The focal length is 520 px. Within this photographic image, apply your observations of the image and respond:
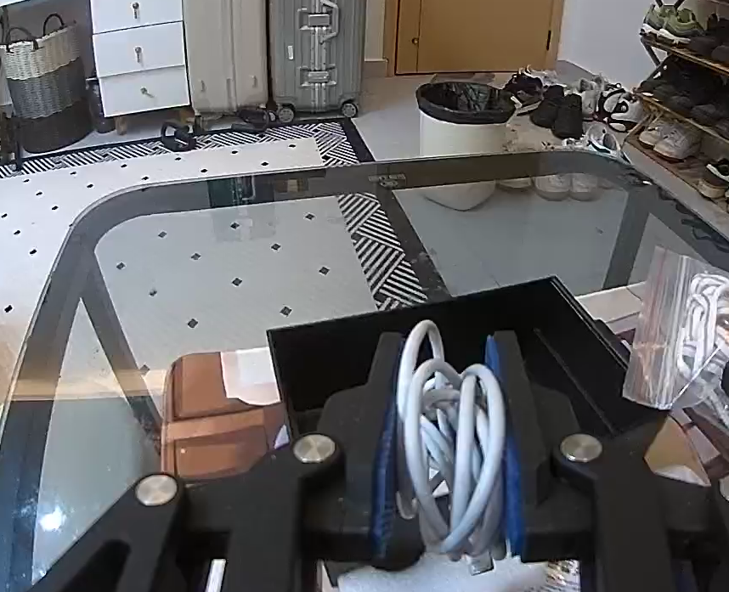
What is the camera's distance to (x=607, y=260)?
462mm

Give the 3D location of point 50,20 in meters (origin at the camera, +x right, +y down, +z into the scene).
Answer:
(-1.420, -1.083, 1.727)

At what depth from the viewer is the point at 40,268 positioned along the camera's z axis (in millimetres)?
1143

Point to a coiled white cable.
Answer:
[449,439]

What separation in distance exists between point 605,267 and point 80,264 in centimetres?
49.7

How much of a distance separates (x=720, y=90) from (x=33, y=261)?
2144mm

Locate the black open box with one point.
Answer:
(428, 354)

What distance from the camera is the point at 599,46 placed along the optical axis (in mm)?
2079

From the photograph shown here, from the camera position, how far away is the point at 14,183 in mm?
1493

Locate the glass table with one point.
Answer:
(182, 244)

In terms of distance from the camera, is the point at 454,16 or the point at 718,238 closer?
the point at 718,238

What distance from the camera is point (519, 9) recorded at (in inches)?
86.99

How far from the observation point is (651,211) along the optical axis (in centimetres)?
52.9

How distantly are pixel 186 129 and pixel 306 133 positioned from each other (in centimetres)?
43.8

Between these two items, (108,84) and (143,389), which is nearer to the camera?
(143,389)

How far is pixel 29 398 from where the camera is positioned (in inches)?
12.56

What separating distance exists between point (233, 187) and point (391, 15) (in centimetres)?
194.9

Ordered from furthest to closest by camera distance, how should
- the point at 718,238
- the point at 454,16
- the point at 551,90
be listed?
the point at 454,16 > the point at 551,90 > the point at 718,238

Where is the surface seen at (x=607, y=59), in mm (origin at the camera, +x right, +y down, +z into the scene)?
(1116, -1087, 2049)

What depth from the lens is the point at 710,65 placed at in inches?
48.67
